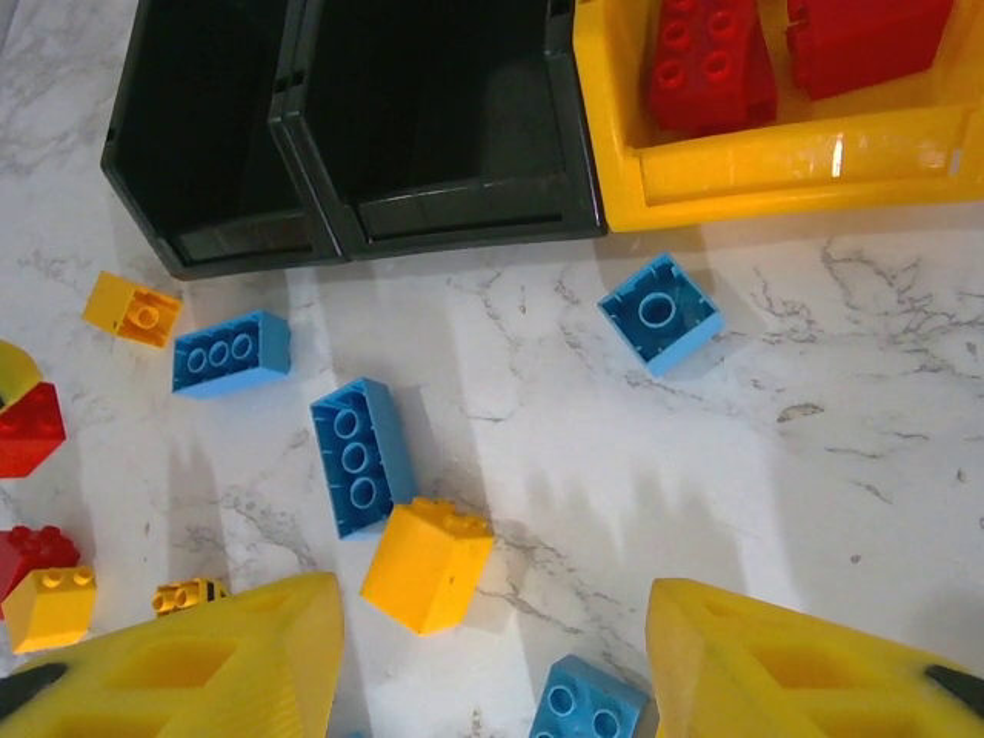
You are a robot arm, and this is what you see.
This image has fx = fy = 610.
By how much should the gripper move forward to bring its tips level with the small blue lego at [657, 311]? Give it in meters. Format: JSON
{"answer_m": 0.142}
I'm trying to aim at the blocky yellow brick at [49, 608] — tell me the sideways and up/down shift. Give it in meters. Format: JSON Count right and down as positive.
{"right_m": -0.240, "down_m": 0.177}
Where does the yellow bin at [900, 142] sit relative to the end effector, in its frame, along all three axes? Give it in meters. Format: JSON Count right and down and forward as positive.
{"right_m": 0.119, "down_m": -0.060, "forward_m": 0.121}
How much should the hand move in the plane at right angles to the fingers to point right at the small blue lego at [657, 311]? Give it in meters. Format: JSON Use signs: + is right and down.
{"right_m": 0.058, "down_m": 0.000}
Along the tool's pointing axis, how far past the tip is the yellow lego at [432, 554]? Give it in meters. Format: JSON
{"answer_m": 0.105}
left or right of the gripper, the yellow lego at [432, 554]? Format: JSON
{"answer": "left"}
